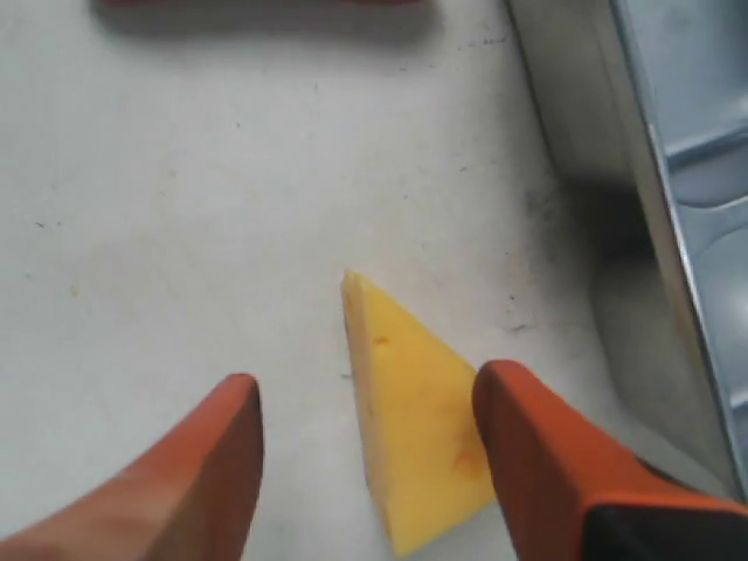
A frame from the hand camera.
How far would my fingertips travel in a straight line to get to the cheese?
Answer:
0.029 m
